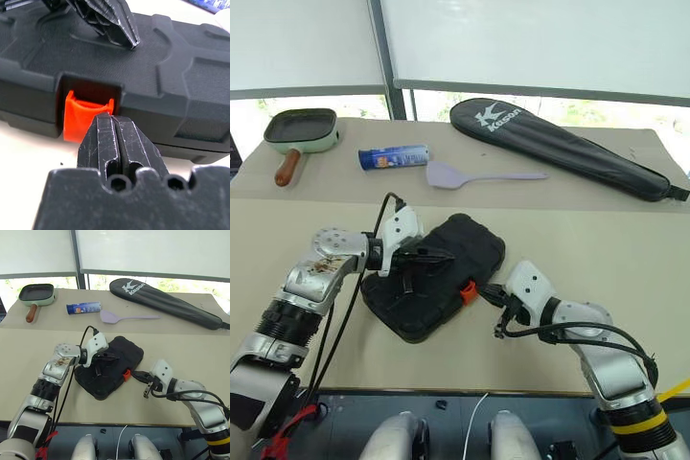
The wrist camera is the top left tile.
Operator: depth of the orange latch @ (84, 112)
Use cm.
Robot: 10.8
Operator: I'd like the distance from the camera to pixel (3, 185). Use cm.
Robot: 11.3
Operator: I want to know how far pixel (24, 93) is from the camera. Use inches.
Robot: 4.1
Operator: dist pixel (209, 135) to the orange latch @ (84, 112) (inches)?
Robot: 3.1
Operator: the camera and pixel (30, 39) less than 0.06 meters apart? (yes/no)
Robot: No
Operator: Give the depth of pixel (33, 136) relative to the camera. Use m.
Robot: 0.138
